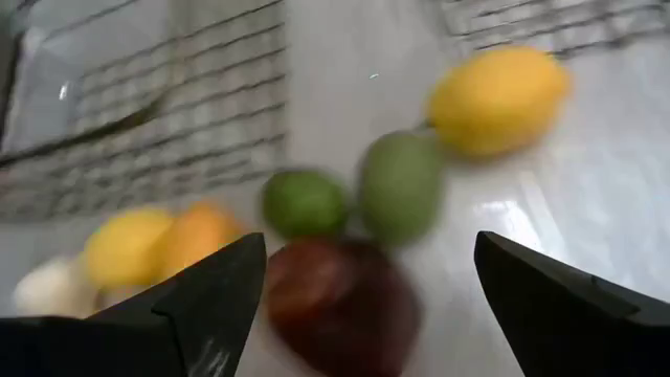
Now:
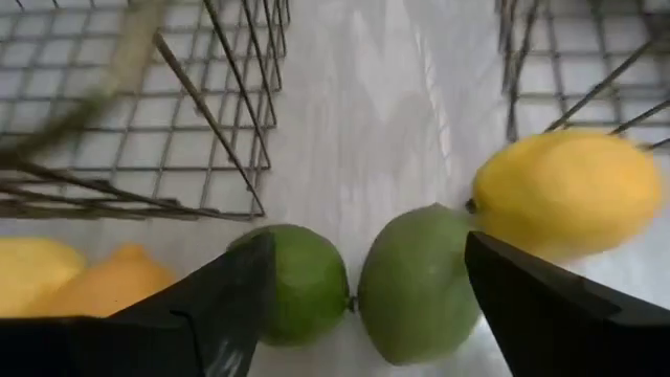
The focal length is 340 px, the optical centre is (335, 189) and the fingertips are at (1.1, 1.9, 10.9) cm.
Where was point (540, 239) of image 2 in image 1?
[478, 139]
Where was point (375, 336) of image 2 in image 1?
[370, 228]
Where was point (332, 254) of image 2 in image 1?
[329, 185]
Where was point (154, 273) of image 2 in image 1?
[220, 220]
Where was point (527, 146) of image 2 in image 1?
[456, 72]
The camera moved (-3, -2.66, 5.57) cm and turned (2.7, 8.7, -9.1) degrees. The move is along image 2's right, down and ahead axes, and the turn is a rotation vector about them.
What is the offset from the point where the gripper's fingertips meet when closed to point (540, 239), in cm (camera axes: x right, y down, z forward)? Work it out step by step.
Match in image 1: (478, 139)
Lens distortion: small
With the camera's turn undone = (478, 139) rotated by (-2.7, -8.7, 9.1) degrees = (425, 175)
Disparity in x = 425 − 540 = -115 px
Pixels from centre = 425 − 335 = 90 px
Depth = (focal length × move right − pixels from centre × move ahead) ÷ disparity = (340 × (-3) − 90 × 5.57) ÷ (-115) = (-1020 − 501.3) ÷ (-115) = -1521.3 ÷ (-115) = 13.2 cm
Right of the camera = (x − centre x) × depth ÷ focal length = (540 − 335) × 13.2 ÷ 340 = 8.0 cm
Down from the camera = (y − centre y) × depth ÷ focal length = (239 − 189) × 13.2 ÷ 340 = 1.9 cm
From the fingertips = (right, down, depth) − fingertips = (8.0, 1.9, 13.2) − (1.1, 1.9, 10.9) = (6.9, 0.0, 2.3) cm
Is that point where the fingertips would close? no
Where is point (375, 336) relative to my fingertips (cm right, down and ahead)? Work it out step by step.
Match in image 1: (370, 228)
Lens distortion: small
With the camera's turn undone = (370, 228) rotated by (-2.7, -8.7, 9.1) degrees = (311, 245)
Disparity in y = 245 − 336 = -91 px
Pixels from centre = 245 − 189 = 56 px
Depth = (focal length × move down − pixels from centre × move ahead) ÷ disparity = (340 × (-2.66) − 56 × 5.57) ÷ (-91) = (-904.4 − 311.92) ÷ (-91) = -1216.32 ÷ (-91) = 13.4 cm
Right of the camera = (x − centre x) × depth ÷ focal length = (375 − 335) × 13.4 ÷ 340 = 1.6 cm
Down from the camera = (y − centre y) × depth ÷ focal length = (336 − 189) × 13.4 ÷ 340 = 5.8 cm
From the fingertips = (right, down, depth) − fingertips = (1.6, 5.8, 13.4) − (1.1, 1.9, 10.9) = (0.5, 3.9, 2.5) cm
Is that point where the fingertips would close? no
